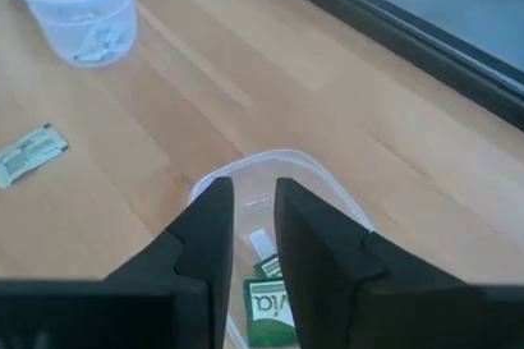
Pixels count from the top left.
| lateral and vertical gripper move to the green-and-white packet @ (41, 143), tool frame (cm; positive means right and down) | -15.4, 7.4 |
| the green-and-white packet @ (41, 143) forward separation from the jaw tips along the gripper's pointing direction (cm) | 23.0 |
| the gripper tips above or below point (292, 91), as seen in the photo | below |
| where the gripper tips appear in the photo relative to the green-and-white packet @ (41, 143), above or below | below |
